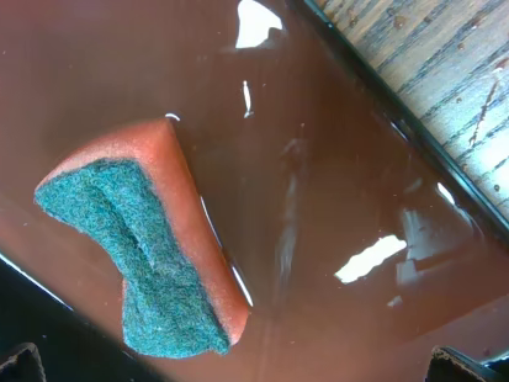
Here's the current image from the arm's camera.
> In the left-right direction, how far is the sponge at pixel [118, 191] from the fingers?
It comes to 3.7 cm left.
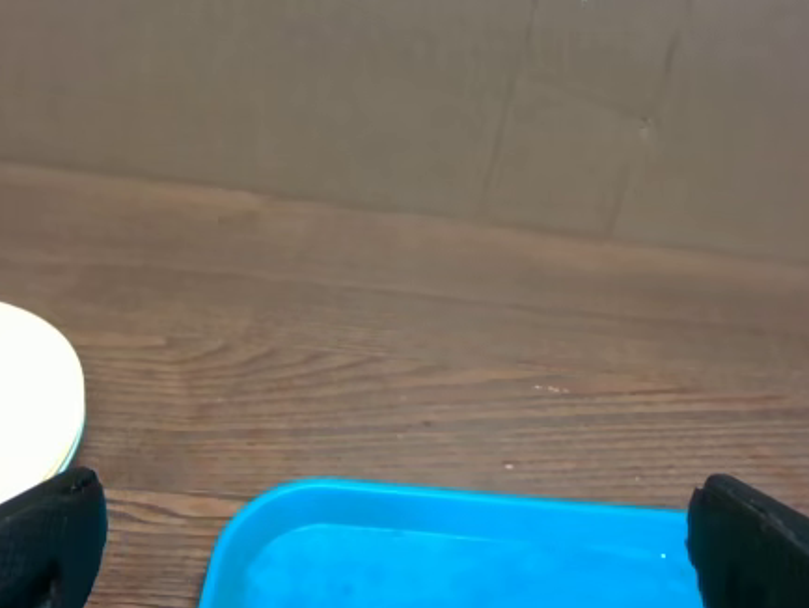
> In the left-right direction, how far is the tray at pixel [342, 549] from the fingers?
It comes to 2.5 cm left.
